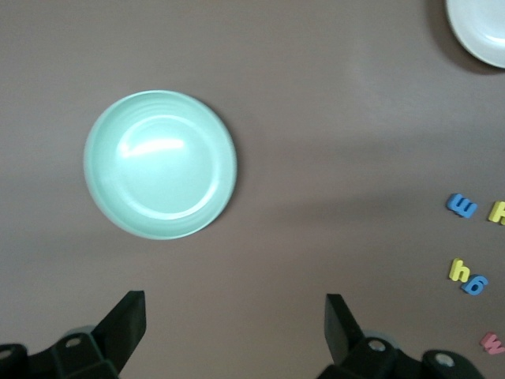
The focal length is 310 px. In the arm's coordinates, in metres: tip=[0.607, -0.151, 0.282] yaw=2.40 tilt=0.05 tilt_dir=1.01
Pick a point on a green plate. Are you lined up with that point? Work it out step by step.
Green plate: at (160, 157)
Going straight down, the gripper lands at: (246, 209)
Gap right in the image ≈ -0.117 m
Gap up in the image ≈ 0.077 m
Image right, in the arm's axes = (cos(yaw), sin(yaw)) = (cos(2.40), sin(2.40)) = (-0.737, 0.675)
Image up, in the arm's axes = (-sin(yaw), cos(yaw)) = (-0.675, -0.737)
Move = gap right × image right + gap up × image up = -0.117 × (-0.737, 0.675) + 0.077 × (-0.675, -0.737) = (0.034, -0.136) m
Target = tip + move = (0.607, -0.151) + (0.034, -0.136) = (0.641, -0.287) m
Length of the move = √(0.034² + (-0.136)²) = 0.140 m
Lined up (within 0.02 m)? 0.140 ≥ 0.02, so no
